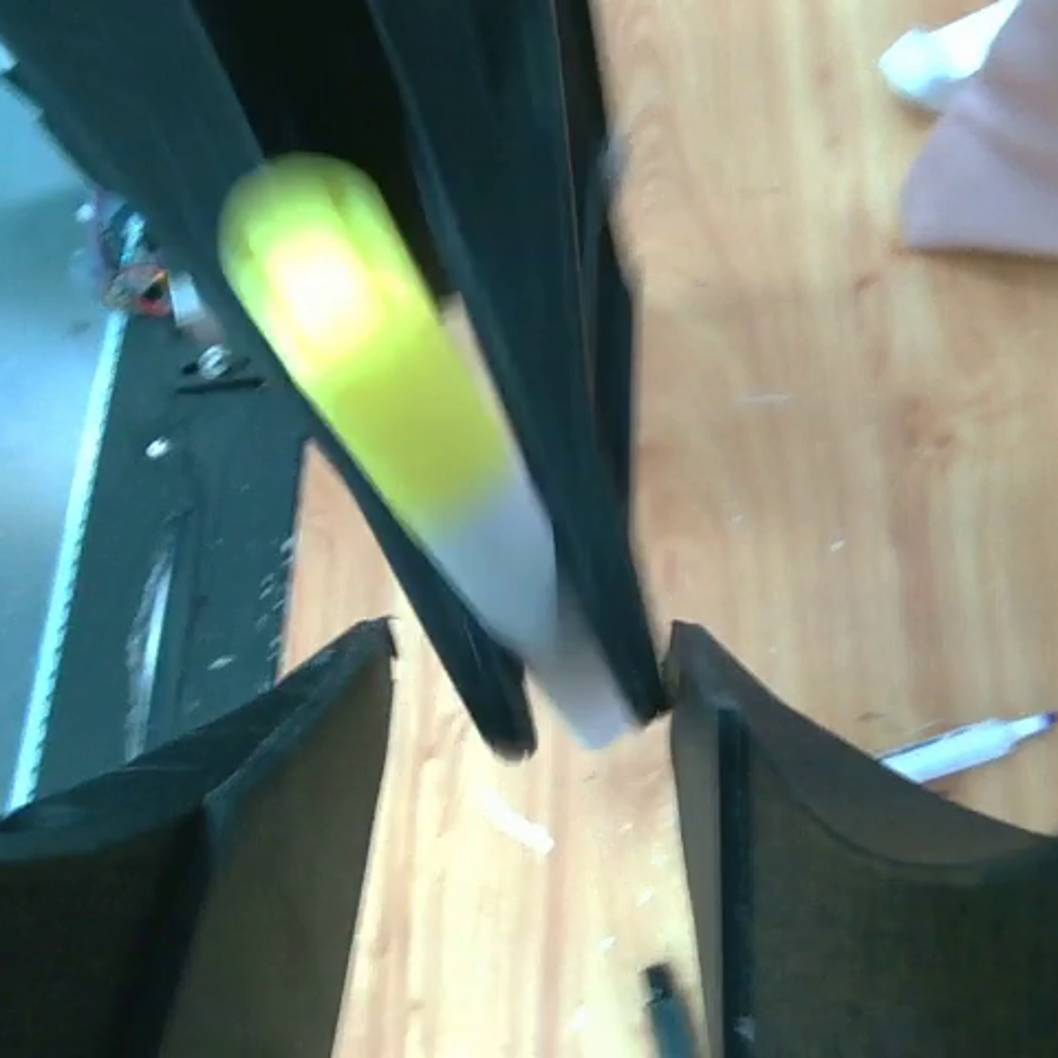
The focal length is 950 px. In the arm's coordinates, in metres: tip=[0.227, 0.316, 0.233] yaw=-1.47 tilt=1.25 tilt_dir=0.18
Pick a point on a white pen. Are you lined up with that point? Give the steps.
White pen: at (975, 743)
Spot straight below the gripper: (528, 647)
Gap right in the image ≈ 0.096 m
Gap up in the image ≈ 0.012 m (as if seen from straight overhead; perspective puts the point's pixel below the landing spot)
Image right, in the arm's axes = (cos(yaw), sin(yaw)) = (cos(-1.47), sin(-1.47)) = (0.101, -0.995)
Image up, in the arm's axes = (-sin(yaw), cos(yaw)) = (0.995, 0.101)
Move = gap right × image right + gap up × image up = 0.096 × (0.101, -0.995) + 0.012 × (0.995, 0.101) = (0.022, -0.094) m
Target = tip + move = (0.227, 0.316) + (0.022, -0.094) = (0.249, 0.222) m
Distance to move = √(0.022² + (-0.094)²) = 0.097 m
Lined up (within 0.02 m)? 0.097 ≥ 0.02, so no
